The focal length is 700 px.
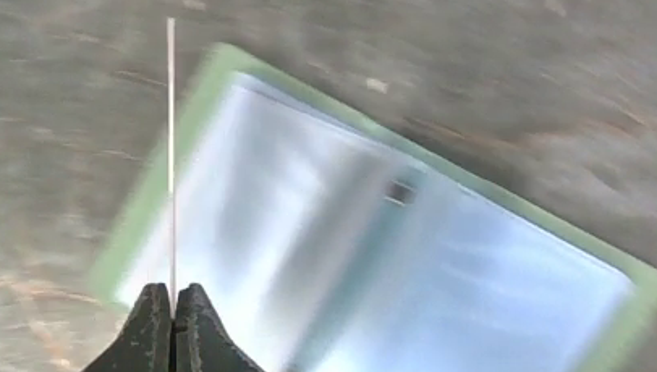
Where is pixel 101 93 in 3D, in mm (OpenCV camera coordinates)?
(-87, -36, 257)

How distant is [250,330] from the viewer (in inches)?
9.24

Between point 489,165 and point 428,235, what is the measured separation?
0.029 m

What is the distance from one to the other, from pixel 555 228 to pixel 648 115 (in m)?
0.041

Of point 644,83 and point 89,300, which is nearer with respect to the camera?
point 644,83

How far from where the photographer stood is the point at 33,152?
26.1 cm

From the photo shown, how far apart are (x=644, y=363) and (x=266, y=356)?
0.369 ft

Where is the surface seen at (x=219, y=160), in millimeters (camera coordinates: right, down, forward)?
(-38, -9, 241)

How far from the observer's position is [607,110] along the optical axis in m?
0.231

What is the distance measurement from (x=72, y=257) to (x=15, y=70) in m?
0.080

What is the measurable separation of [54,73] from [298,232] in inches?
4.58

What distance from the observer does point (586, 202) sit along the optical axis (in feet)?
0.756

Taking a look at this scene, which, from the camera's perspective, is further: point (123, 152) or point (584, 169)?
point (123, 152)

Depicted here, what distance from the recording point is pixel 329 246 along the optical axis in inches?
9.17

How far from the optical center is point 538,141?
233 mm

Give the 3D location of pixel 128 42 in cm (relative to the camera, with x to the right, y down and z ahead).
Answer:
(-7.5, -5.4, 25.7)

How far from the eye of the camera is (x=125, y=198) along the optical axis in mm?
253

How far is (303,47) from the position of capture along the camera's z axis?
246 millimetres

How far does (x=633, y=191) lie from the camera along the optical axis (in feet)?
0.751

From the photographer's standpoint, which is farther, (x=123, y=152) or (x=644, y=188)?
(x=123, y=152)

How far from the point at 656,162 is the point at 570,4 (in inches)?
2.12
